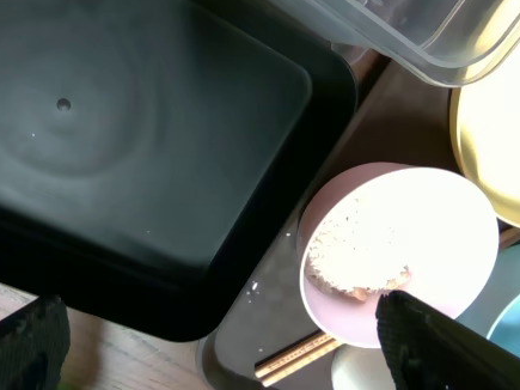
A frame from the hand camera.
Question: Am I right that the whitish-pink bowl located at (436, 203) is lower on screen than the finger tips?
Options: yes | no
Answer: no

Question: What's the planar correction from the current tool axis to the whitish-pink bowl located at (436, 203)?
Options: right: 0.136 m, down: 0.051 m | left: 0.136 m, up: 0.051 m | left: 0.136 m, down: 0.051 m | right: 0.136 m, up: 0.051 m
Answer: right: 0.136 m, down: 0.051 m

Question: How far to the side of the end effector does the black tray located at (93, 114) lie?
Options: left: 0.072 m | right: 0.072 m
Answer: left: 0.072 m

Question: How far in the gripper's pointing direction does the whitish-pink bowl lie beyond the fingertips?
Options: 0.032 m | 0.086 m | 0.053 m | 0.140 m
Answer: 0.140 m

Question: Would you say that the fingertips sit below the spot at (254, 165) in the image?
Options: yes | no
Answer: yes

